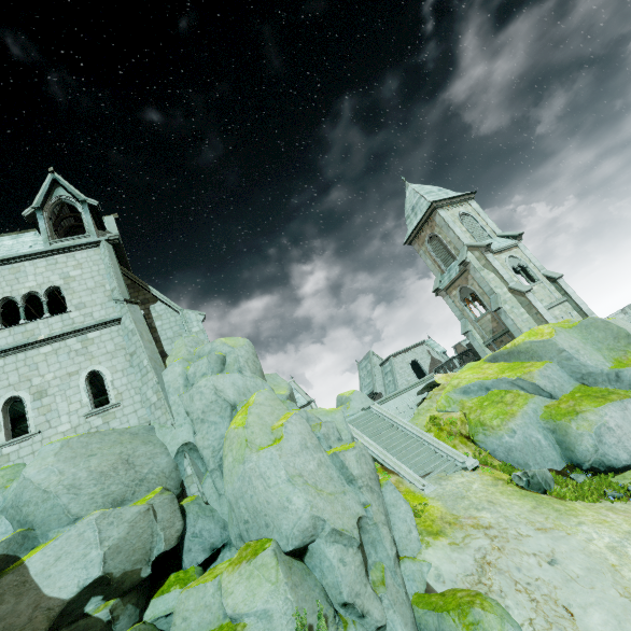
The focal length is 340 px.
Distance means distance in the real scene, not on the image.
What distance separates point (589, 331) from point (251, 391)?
1898 cm

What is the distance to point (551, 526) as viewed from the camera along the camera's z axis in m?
12.1

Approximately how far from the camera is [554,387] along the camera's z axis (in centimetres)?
1885

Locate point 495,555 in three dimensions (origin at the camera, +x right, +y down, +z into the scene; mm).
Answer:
(5824, 7770, 11356)

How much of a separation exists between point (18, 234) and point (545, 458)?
33.5 metres

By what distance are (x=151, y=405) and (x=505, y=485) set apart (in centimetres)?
1571

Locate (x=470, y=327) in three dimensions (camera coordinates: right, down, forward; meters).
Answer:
(13.78, 1.13, 31.31)

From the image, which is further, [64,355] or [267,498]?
[64,355]

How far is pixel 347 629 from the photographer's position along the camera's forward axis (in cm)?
880

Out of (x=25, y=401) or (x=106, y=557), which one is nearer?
(x=106, y=557)

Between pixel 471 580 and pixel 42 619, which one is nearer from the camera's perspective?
pixel 42 619

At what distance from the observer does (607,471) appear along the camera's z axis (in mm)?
15588

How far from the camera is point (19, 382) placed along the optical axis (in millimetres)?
14676

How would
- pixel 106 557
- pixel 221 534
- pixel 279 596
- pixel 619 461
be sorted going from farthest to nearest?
1. pixel 619 461
2. pixel 221 534
3. pixel 106 557
4. pixel 279 596

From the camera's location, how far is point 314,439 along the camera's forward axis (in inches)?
467

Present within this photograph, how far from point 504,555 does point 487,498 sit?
2775mm

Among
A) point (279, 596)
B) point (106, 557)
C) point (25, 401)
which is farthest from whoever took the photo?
point (25, 401)

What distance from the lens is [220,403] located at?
1380cm

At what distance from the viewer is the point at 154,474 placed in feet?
41.6

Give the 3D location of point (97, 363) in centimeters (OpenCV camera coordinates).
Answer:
(-1025, 226, 1584)

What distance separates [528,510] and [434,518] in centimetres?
337

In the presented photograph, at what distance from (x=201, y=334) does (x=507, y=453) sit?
17636 mm

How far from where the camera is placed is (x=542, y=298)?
92.1 feet
